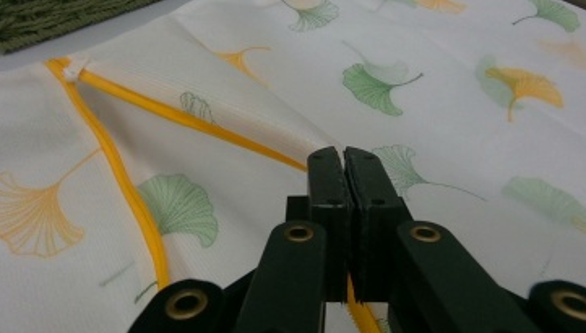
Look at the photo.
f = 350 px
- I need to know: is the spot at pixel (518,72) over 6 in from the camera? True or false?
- true
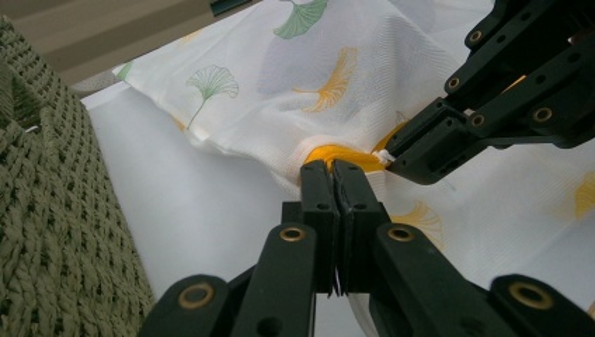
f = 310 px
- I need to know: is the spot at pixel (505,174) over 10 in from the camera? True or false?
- false
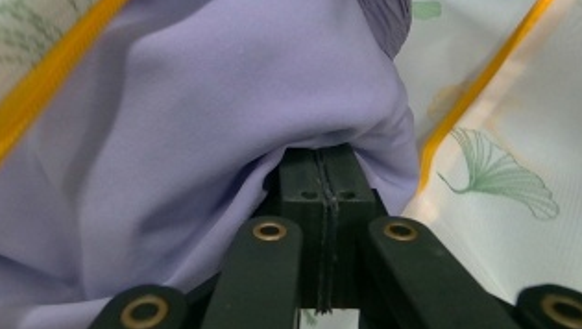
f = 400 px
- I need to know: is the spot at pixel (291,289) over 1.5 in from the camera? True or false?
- true
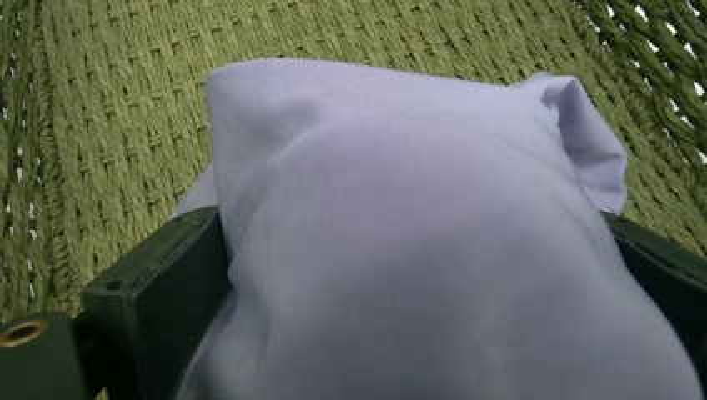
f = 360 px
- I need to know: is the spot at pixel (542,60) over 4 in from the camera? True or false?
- true
